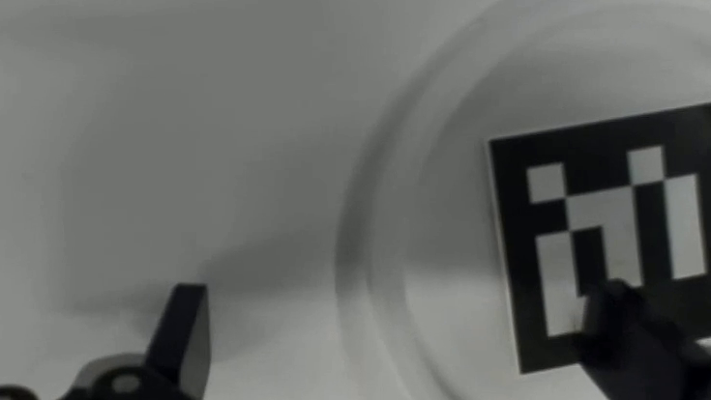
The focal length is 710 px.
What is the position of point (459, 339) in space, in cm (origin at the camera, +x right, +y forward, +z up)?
(2.4, 16.9, -3.3)

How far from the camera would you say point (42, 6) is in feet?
0.475

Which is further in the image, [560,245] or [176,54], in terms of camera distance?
[560,245]

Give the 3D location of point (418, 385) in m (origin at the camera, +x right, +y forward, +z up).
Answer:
(0.014, 0.168, -0.043)

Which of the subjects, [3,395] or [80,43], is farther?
[80,43]

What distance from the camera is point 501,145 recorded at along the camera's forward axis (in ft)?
0.549

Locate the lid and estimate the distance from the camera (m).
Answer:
(607, 213), 0.174 m

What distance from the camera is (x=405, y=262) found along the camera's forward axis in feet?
0.541

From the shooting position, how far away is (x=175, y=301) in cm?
14.0

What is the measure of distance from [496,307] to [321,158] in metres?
0.054

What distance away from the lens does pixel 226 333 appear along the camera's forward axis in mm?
158

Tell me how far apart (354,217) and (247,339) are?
1.45 inches

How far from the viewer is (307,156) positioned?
0.158m

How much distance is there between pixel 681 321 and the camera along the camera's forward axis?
18.0cm

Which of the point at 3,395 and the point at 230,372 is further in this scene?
the point at 230,372

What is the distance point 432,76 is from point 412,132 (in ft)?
0.043

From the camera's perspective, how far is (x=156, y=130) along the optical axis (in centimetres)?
15.1

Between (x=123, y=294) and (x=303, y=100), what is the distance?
0.194 ft
